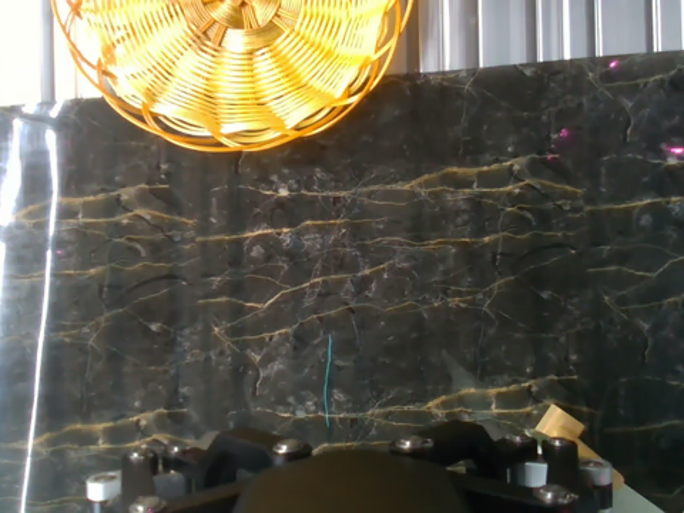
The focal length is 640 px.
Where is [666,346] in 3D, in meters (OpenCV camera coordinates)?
(0.211, 0.059, 0.415)

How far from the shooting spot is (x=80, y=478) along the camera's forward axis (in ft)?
1.380

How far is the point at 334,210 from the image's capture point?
418 mm

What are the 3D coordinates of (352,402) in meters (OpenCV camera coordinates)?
(0.007, 0.095, 0.418)

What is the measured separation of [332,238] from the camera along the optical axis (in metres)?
0.418

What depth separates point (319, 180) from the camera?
0.418 m

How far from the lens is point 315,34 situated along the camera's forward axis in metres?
0.405

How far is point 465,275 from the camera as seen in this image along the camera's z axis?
417mm

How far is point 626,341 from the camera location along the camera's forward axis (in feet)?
1.363

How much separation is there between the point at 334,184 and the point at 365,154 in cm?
2.8

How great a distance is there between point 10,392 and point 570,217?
1.238 ft

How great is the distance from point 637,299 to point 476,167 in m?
0.136

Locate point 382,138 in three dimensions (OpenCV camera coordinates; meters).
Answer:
(0.026, -0.076, 0.417)

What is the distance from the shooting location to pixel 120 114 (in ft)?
1.375

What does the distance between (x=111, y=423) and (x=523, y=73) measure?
349 mm

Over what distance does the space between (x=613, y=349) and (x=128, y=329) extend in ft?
1.029

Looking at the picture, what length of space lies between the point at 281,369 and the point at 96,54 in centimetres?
22.6

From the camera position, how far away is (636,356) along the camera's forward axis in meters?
0.416
